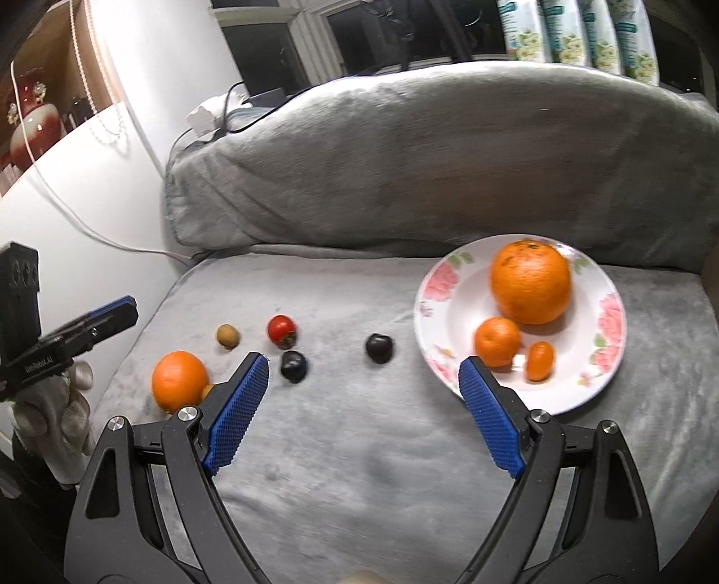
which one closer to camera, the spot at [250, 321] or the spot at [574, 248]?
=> The spot at [574, 248]
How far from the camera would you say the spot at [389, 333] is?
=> 9.8 in
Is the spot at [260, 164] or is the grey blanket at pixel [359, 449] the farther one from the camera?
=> The spot at [260, 164]
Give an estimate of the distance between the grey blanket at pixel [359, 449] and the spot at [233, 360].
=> 7.1 in
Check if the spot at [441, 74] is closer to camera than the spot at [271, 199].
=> Yes
